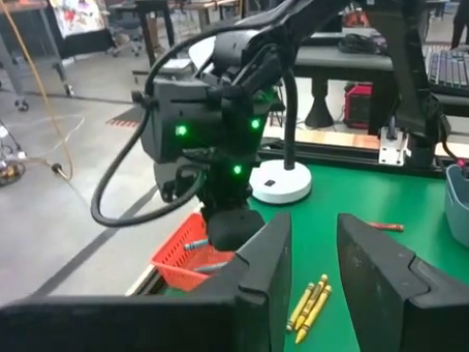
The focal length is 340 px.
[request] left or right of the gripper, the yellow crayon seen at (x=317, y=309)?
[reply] right
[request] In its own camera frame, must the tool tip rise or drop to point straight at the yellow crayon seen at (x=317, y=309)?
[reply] down
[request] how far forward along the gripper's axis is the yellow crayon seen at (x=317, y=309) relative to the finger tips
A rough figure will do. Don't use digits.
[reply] two hundred forty-three millimetres
